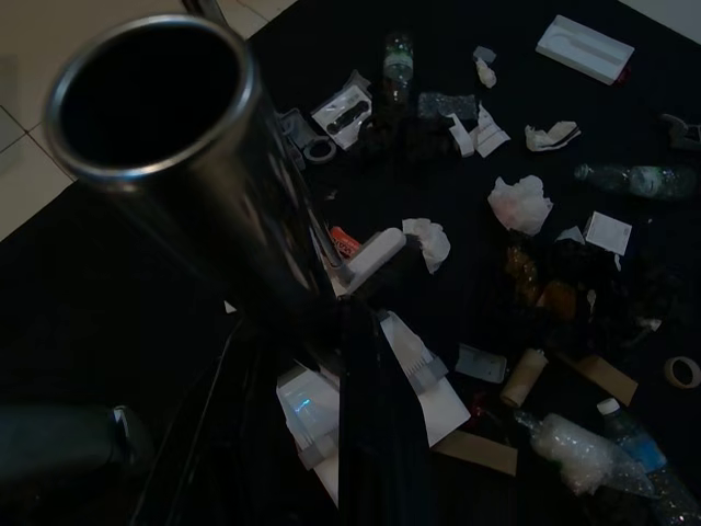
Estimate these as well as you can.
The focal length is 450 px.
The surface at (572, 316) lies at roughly 56.1 centimeters from the camera.
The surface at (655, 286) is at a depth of 59.5 centimeters.
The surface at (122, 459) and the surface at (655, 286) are 65.7 centimeters apart.
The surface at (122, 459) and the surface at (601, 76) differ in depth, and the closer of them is the surface at (122, 459).
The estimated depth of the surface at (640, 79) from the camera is 75.4 centimeters.
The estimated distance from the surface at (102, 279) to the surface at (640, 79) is 94.3 centimeters.
